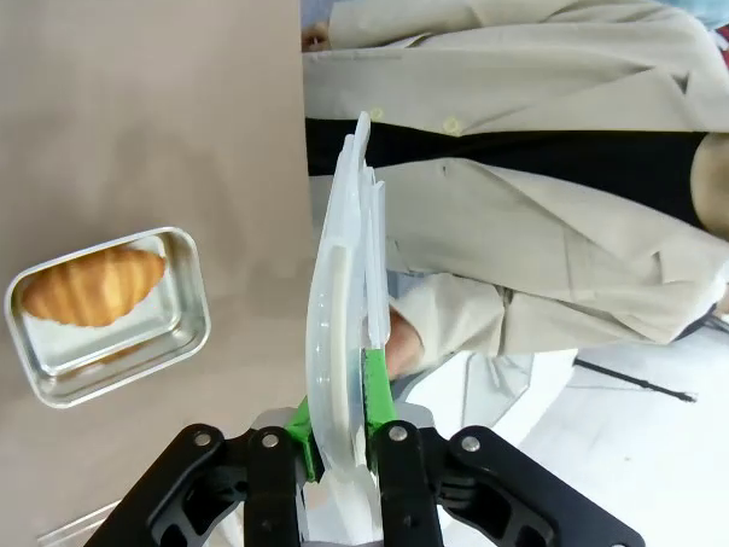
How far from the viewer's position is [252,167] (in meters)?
0.45

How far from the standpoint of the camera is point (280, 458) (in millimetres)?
96

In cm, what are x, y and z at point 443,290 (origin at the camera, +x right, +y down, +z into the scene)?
(10.0, 2.1, 54.6)

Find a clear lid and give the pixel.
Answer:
(339, 290)

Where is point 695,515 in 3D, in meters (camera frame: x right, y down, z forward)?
(1.385, 0.999, 1.244)

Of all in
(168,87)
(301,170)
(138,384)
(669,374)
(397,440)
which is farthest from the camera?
(669,374)

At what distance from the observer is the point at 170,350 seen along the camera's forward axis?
428 millimetres

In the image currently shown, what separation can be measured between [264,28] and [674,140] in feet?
1.51

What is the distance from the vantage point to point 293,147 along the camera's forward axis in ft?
1.58

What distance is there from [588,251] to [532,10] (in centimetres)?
29.6

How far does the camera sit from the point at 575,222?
0.45m

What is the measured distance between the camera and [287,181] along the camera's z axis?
0.49 m

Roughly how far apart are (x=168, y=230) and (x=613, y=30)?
498 mm

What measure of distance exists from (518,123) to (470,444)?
43.0cm

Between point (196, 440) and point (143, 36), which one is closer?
point (196, 440)

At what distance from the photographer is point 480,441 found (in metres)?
0.10

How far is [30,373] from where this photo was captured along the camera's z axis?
314mm

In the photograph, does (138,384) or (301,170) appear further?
(301,170)
